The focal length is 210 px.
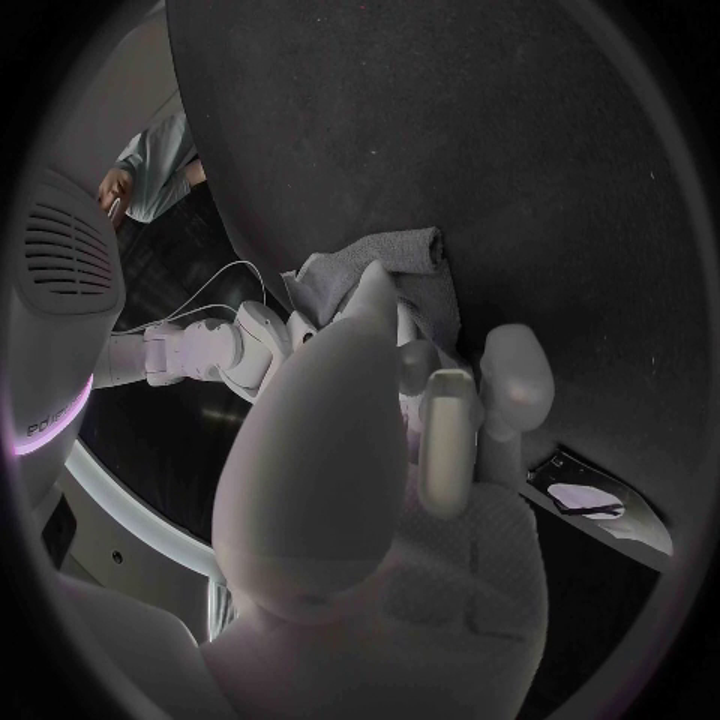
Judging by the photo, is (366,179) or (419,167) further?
(366,179)

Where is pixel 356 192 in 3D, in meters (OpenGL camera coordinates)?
(-0.003, 0.071, -0.094)

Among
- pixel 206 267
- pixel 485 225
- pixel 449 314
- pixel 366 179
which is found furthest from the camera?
pixel 206 267

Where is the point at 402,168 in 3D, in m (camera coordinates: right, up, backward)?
(0.017, 0.063, -0.068)

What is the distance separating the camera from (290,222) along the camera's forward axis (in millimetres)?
167

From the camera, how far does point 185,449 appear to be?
2.921ft

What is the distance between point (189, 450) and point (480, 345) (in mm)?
1423

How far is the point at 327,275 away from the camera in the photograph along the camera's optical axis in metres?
0.186

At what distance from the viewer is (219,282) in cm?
90.2

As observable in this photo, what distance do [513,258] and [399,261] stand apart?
0.059 m

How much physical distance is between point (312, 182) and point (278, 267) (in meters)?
0.237

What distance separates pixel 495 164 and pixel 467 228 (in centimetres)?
2.6

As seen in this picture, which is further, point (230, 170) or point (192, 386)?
point (192, 386)

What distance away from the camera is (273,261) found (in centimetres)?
30.2

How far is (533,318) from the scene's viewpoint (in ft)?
0.235

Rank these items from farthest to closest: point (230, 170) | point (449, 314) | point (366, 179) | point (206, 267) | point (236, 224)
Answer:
point (206, 267) → point (236, 224) → point (230, 170) → point (449, 314) → point (366, 179)

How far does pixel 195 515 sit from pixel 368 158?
1692 mm

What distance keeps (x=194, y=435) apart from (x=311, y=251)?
1.266 meters

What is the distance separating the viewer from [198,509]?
0.949 metres

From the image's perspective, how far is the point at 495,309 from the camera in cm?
8.6

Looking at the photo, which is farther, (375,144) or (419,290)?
(419,290)

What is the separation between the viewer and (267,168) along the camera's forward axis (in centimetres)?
12.1

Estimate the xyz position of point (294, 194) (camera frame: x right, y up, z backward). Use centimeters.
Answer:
(-5.0, 9.9, -12.8)
